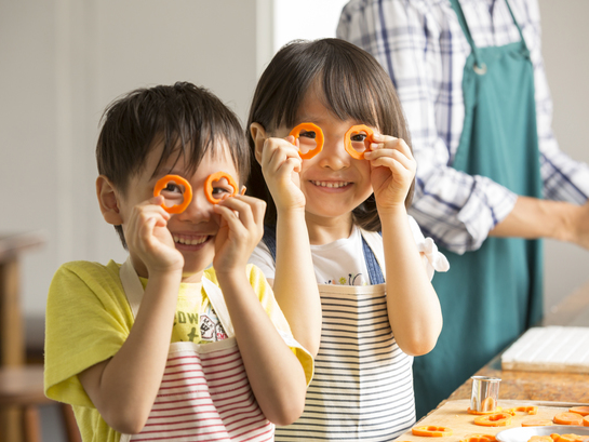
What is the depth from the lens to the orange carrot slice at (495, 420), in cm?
184.1
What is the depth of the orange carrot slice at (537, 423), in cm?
184.0
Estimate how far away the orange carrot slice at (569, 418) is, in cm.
184.2
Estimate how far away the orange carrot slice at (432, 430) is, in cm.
180.2
